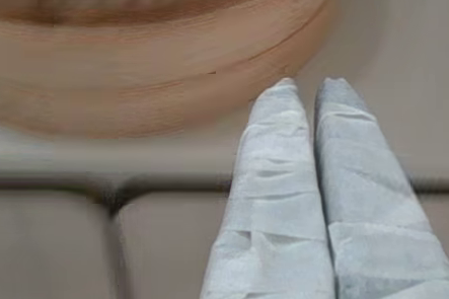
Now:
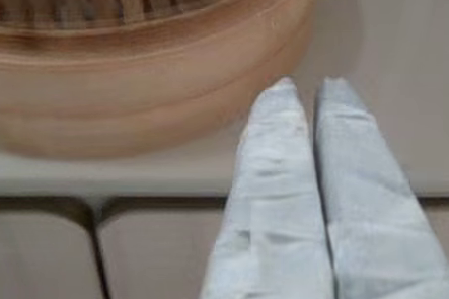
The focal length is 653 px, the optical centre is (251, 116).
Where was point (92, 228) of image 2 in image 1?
[109, 212]
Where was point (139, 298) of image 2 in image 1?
[155, 284]
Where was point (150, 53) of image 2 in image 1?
[171, 27]
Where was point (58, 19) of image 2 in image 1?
out of view
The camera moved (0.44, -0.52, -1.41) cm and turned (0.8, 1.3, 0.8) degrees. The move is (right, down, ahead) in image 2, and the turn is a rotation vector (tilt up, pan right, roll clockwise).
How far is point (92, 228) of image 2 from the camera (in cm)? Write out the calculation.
Match in image 1: (109, 212)
Lens distortion: small
Without the rotation = (109, 212) rotated by (-0.8, -1.3, -0.8) degrees = (95, 224)
Shift in y = 224 - 228 = -4 px, too small to triangulate
Estimated depth ≈ 35.6 cm
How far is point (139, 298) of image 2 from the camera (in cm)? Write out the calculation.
Match in image 1: (155, 284)
Lens distortion: small
Without the rotation = (155, 284) rotated by (-0.8, -1.3, -0.8) degrees = (142, 296)
Shift in x = 142 - 139 = 3 px, too small to triangulate
Estimated depth ≈ 40.2 cm
